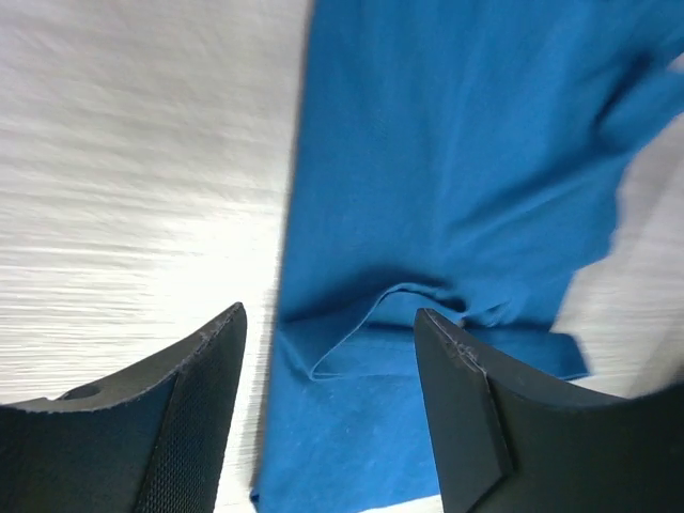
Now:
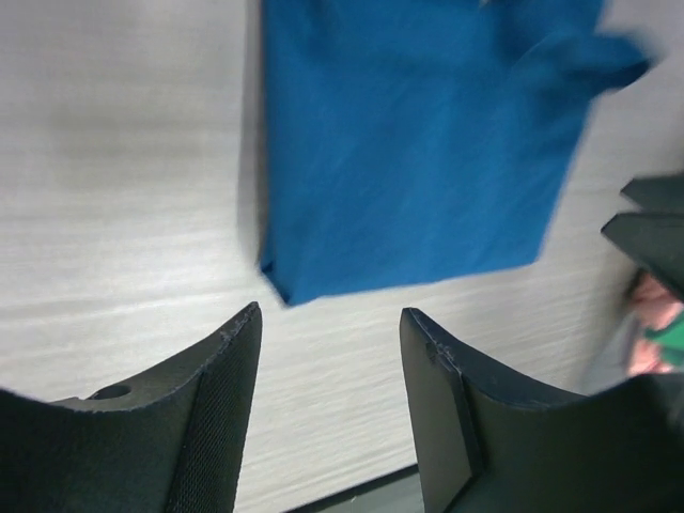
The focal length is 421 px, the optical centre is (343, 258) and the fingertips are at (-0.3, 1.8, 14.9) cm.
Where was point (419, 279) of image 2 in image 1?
[380, 505]
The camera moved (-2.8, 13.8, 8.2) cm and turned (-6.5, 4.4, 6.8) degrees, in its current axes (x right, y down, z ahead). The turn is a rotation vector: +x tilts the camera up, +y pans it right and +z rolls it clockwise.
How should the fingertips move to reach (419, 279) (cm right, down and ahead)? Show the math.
Match in image 1: (380, 505)
Lens distortion: small
With the camera's turn undone = (380, 505) rotated by (6.5, -4.4, -6.8) degrees = (371, 440)
Disparity in y = 440 − 279 = 161 px
Pixels from centre = 440 − 258 = 182 px
Depth = (focal length × move down − pixels from centre × move ahead) / disparity = (421 × 13.8 − 182 × 8.2) / 161 = (5809.8 − 1492.4) / 161 = 4317.4 / 161 = 26.8 cm
Right of the camera = (x − centre x) × depth / focal length = (419 − 343) × 26.8 / 421 = 4.8 cm
Down from the camera = (y − centre y) × depth / focal length = (279 − 258) × 26.8 / 421 = 1.3 cm
From the fingertips = (right, down, depth) − fingertips = (4.8, 1.3, 26.8) − (-0.3, 1.8, 14.9) = (5.1, -0.5, 11.9) cm
Would closing now pinch that exact spot? no
